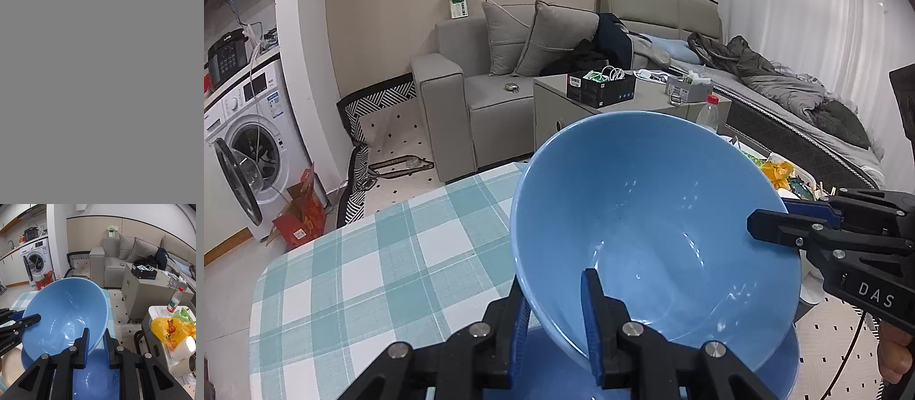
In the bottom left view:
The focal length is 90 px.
The estimated depth of the large blue bowl at x=64, y=318 from the camera is 8 inches.
The camera is separated from the grey cabinet at x=139, y=293 by 24 inches.
The scene depth at the yellow bag at x=169, y=327 is 17 inches.
The estimated depth of the side table at x=156, y=309 from the camera is 22 inches.
Seen from the camera, the bottle at x=174, y=300 lies at a depth of 18 inches.
Measured from the camera, point x=115, y=283 is 50 inches away.
Point x=52, y=322 and point x=27, y=302 differ in depth, and the closer of them is point x=52, y=322.
